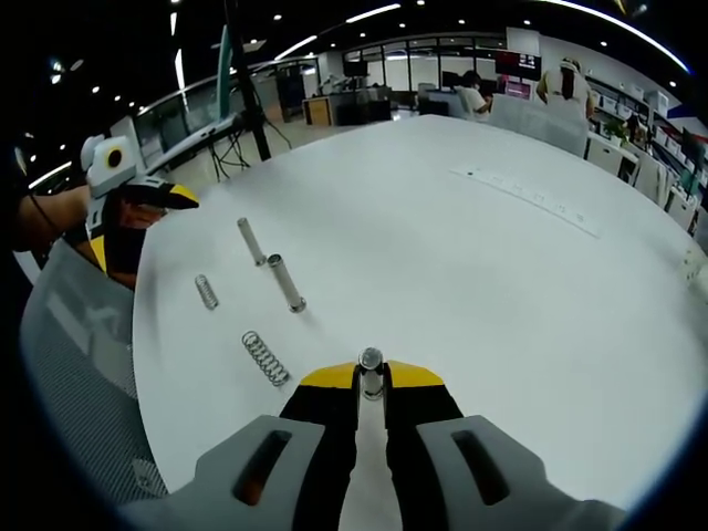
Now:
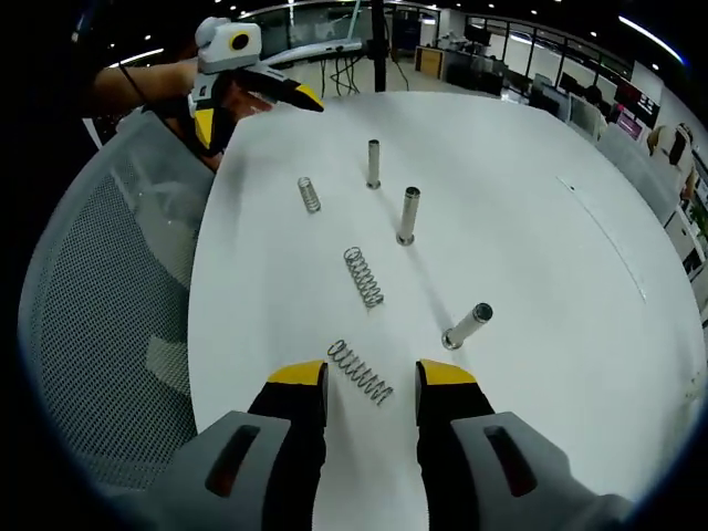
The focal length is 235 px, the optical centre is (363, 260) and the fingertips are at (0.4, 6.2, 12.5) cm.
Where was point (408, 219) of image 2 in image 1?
[287, 287]
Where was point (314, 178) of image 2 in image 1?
[209, 273]
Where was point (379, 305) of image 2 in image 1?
[288, 381]
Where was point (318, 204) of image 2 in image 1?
[215, 299]
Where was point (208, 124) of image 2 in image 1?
[101, 252]
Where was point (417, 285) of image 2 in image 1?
[319, 347]
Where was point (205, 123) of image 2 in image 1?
[99, 251]
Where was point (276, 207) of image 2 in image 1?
[184, 313]
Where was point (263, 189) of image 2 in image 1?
[174, 297]
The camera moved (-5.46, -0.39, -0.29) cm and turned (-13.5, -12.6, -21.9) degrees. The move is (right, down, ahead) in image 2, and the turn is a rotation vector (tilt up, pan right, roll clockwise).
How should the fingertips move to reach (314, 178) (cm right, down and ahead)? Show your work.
Match in image 1: (209, 273)
Lens distortion: too large to triangulate
Depth by eye ≈ 28.1 cm
Right of the camera ≈ -6.1 cm
Down from the camera ≈ -10.5 cm
From the fingertips = (right, down, depth) − fingertips = (-6.1, -10.5, 28.1) − (0.4, 6.2, 12.5) = (-6.5, -16.7, 15.6) cm
Between the fingers? no
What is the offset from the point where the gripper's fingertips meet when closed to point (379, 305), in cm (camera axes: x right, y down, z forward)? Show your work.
Match in image 1: (288, 381)
Lens distortion: too large to triangulate
Depth by eye ≈ 18.0 cm
Right of the camera = (x − centre x) × depth / focal length = (379 − 363) × 18.0 / 235 = 1.2 cm
Down from the camera = (y − centre y) × depth / focal length = (305 − 260) × 18.0 / 235 = 3.4 cm
From the fingertips = (right, down, depth) − fingertips = (1.2, 3.4, 18.0) − (0.4, 6.2, 12.5) = (0.8, -2.8, 5.5) cm
Between the fingers? no
